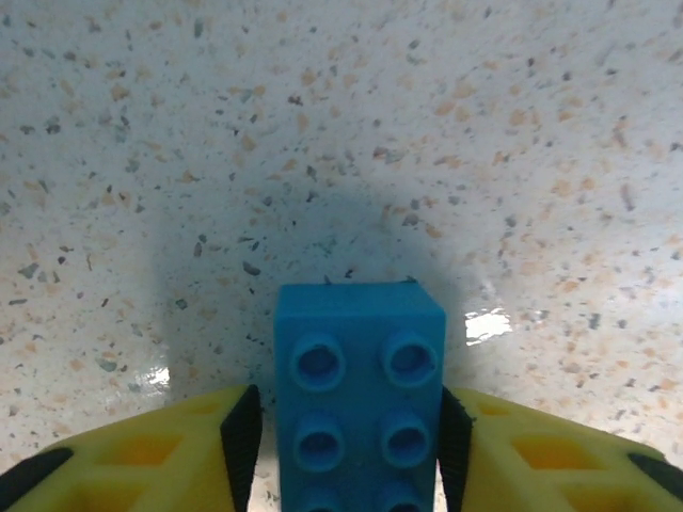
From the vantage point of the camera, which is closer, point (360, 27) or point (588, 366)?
point (360, 27)

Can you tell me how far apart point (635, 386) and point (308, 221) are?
93 mm

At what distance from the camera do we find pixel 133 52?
7.8cm

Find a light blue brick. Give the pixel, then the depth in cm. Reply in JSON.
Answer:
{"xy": [360, 405], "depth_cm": 7.7}

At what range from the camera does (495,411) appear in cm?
7.6

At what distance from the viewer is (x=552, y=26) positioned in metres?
0.084

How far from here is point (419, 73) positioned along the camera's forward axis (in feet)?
0.275

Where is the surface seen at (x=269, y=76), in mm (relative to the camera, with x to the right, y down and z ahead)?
(-14, -35, 81)

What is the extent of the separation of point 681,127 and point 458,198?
0.172ft

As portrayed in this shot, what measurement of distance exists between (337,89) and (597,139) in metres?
0.058

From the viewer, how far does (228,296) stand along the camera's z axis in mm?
91

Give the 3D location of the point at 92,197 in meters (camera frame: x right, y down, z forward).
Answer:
(-0.051, -0.012, 0.084)

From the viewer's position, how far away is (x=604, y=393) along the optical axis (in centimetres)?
10.5

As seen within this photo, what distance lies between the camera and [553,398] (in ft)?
0.340

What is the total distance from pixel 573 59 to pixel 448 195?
0.125 feet

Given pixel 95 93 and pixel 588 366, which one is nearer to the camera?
pixel 95 93

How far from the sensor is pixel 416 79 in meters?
0.084
